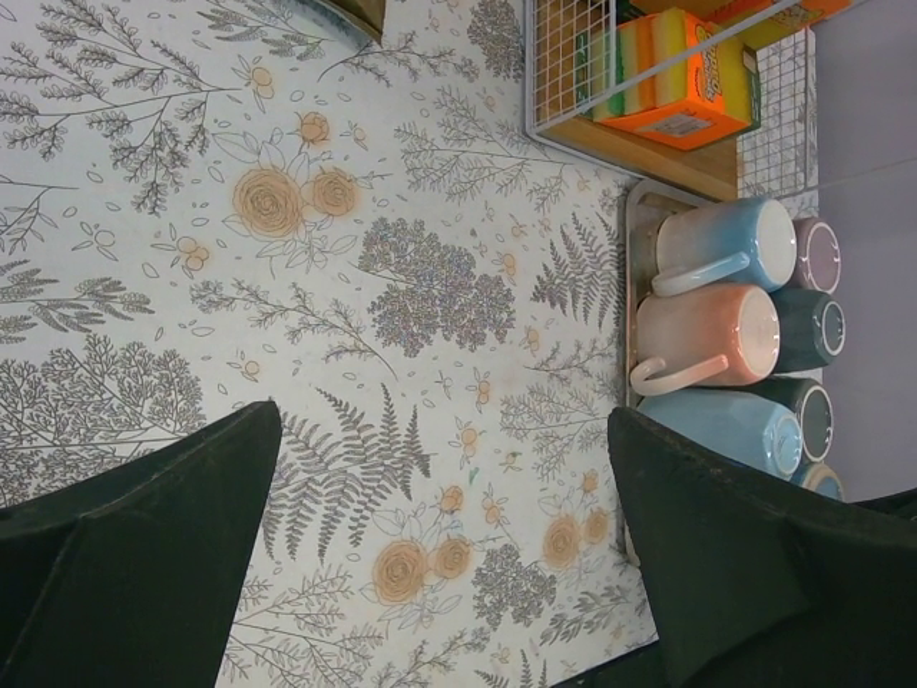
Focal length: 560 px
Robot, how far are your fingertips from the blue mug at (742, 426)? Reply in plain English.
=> roughly 35.7 centimeters
